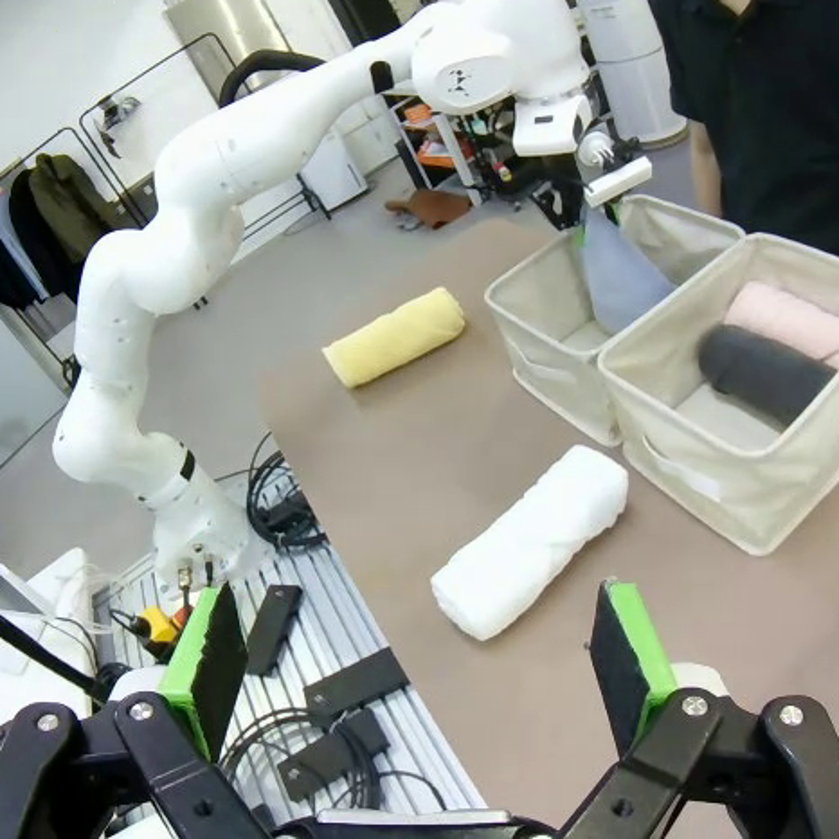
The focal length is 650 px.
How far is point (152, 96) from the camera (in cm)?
345.1
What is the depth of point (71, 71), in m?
3.12
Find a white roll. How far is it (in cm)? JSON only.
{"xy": [530, 539], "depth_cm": 60.9}
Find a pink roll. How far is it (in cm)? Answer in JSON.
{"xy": [794, 319], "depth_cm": 63.5}
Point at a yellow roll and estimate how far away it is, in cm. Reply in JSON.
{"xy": [395, 335], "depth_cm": 96.9}
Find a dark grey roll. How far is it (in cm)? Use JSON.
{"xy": [762, 373], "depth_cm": 62.0}
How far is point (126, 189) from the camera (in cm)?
362.7
